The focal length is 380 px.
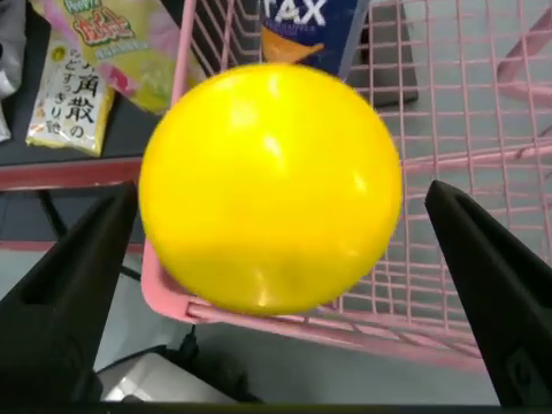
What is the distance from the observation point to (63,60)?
0.516m

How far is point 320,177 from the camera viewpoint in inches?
3.26

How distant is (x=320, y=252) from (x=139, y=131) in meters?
0.460

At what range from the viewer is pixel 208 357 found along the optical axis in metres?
0.935

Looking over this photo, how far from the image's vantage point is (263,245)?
0.273 feet

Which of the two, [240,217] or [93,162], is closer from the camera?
[240,217]

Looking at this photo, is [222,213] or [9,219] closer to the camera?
[222,213]

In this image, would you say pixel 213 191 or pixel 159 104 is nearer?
pixel 213 191

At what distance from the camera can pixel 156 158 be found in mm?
93

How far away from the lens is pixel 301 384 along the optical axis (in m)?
0.878

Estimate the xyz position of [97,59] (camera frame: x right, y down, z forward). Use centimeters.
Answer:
(-20.2, -16.7, 41.2)

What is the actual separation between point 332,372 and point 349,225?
874 millimetres

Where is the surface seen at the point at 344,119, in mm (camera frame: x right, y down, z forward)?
(16, -20, 89)

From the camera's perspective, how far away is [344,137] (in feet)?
0.285

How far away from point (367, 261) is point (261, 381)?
90.6 centimetres

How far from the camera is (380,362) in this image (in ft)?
2.767

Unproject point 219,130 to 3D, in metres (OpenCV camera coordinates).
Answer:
(-0.013, -0.018, 0.088)

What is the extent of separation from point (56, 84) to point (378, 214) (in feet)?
1.849

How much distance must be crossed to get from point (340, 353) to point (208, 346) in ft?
1.068

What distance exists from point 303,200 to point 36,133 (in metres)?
0.555

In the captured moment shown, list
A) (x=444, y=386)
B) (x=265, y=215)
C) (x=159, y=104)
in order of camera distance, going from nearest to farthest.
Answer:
1. (x=265, y=215)
2. (x=159, y=104)
3. (x=444, y=386)

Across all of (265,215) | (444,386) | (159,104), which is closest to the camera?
(265,215)

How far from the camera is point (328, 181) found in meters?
0.083
